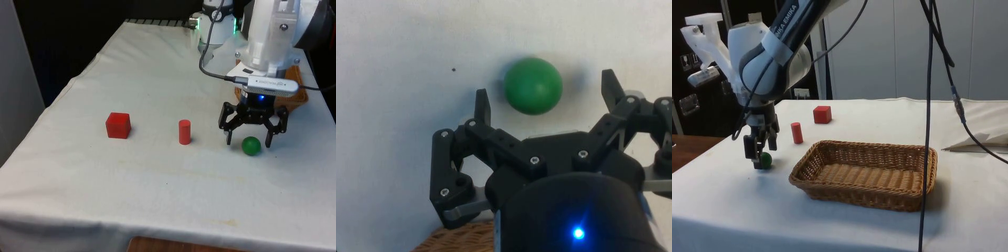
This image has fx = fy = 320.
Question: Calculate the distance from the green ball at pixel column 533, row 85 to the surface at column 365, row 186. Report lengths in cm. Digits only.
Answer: 20.2

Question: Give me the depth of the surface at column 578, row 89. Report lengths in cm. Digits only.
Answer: 27.4

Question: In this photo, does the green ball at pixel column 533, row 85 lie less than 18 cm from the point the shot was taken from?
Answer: nope

